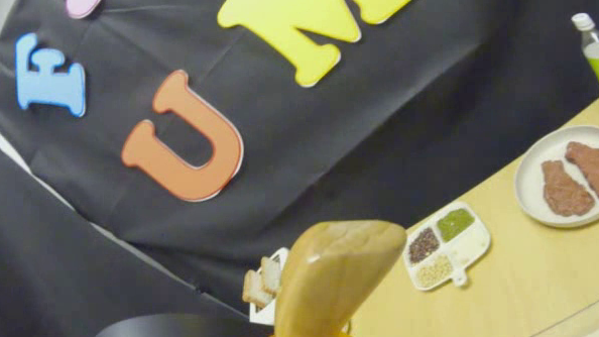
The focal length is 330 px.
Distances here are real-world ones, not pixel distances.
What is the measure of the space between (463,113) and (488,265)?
369 mm

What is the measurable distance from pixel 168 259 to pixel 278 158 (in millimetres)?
539

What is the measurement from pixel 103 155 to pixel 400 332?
879mm

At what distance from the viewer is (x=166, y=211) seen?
84.3 cm

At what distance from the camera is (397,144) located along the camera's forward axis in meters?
0.687

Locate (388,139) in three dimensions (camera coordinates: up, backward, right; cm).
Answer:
(7.4, -68.7, 19.5)

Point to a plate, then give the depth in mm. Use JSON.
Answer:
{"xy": [575, 175], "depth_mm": 383}

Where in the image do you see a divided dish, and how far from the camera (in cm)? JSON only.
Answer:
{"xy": [447, 242], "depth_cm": 54.1}

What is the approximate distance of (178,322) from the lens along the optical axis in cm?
21.3

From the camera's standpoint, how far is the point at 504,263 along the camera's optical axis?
41.1 cm

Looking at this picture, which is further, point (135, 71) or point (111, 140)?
point (111, 140)

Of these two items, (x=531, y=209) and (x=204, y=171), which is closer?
(x=531, y=209)

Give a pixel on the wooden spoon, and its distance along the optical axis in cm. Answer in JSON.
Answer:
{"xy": [326, 294], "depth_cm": 8.4}

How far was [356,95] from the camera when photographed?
66.2 centimetres

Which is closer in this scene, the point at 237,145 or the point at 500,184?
the point at 500,184

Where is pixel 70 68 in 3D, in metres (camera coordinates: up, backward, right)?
(0.339, -0.685, -0.627)

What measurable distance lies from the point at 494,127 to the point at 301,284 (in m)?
0.707

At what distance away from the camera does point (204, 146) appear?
753mm

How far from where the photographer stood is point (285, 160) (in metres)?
0.746

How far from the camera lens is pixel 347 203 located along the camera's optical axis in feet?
2.515
